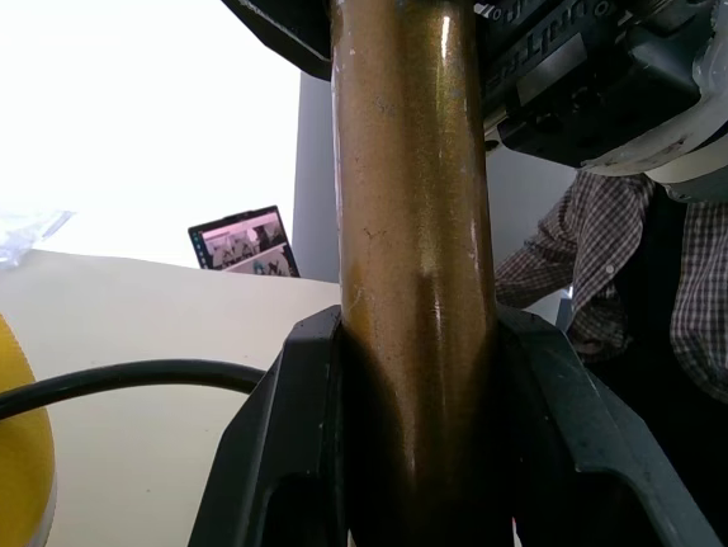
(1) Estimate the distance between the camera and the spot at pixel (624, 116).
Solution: Close to 120mm.
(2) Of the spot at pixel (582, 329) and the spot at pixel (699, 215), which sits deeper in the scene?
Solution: The spot at pixel (582, 329) sits farther back.
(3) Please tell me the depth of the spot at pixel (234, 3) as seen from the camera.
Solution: Close to 98mm.
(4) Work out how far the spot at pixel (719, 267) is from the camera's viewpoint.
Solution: Its depth is about 583mm.
